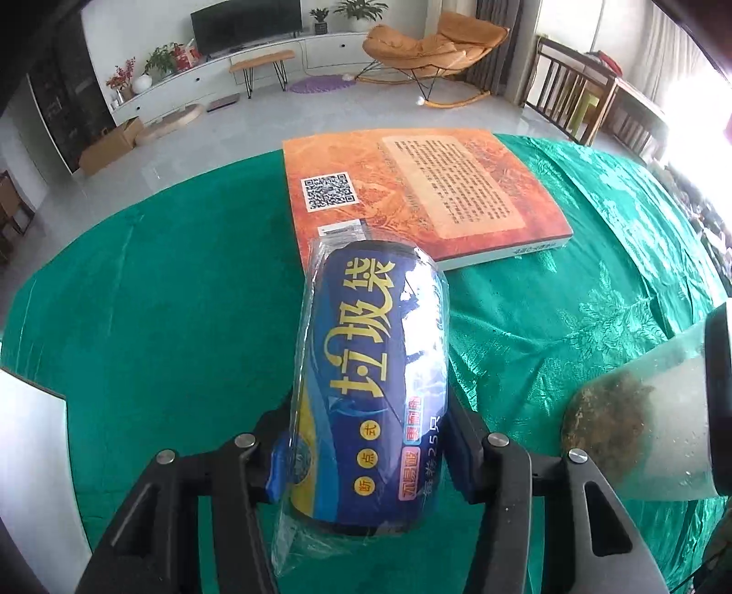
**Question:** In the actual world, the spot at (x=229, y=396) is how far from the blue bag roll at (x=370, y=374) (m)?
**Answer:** 0.098 m

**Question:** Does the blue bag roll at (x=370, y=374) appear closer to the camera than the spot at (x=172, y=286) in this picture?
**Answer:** yes

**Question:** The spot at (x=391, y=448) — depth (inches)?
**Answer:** 3.1 in

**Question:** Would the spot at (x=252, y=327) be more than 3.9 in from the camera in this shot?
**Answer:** yes

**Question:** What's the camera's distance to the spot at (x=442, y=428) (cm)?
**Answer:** 9.1 cm

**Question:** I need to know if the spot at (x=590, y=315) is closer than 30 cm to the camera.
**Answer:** yes

